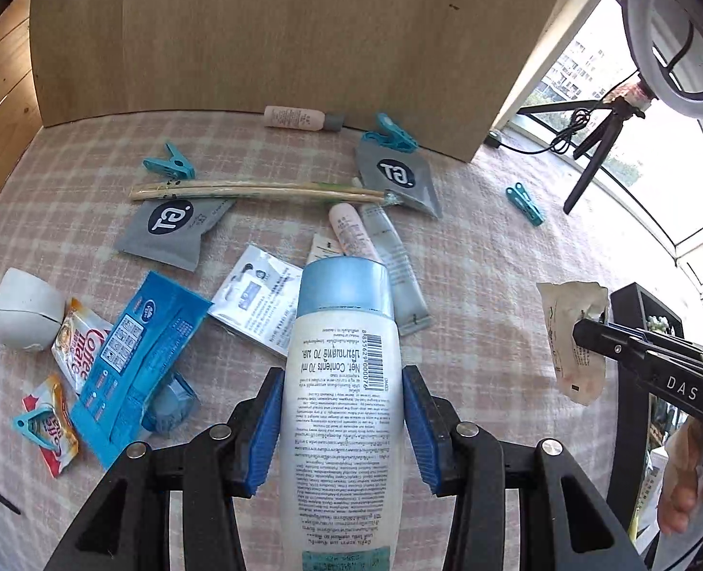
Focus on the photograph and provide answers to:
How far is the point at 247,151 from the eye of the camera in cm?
22.2

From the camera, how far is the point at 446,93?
0.22m

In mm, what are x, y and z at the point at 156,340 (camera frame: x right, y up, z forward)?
(-111, -30, 140)

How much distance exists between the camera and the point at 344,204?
7.96 inches

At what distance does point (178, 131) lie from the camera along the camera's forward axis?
0.709 feet

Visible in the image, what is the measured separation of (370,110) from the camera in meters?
0.24

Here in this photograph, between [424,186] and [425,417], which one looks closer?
[425,417]

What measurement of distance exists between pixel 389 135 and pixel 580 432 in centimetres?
35.1

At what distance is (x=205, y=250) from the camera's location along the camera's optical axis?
18.4cm

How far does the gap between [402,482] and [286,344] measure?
0.335ft

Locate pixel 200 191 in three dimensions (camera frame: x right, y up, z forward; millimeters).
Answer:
(-108, 69, 186)

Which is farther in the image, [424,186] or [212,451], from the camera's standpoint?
[424,186]

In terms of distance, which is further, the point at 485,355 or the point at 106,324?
the point at 485,355

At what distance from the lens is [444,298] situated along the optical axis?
215 mm

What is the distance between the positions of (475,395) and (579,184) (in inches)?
12.25

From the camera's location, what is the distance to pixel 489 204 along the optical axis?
0.884ft

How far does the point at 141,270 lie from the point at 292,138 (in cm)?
16.8

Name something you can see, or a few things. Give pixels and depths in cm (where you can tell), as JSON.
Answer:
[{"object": "blue packet", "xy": [132, 359], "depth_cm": 13.7}, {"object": "white bottle", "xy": [341, 403], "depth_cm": 9.4}, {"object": "white cup", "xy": [26, 311]}]
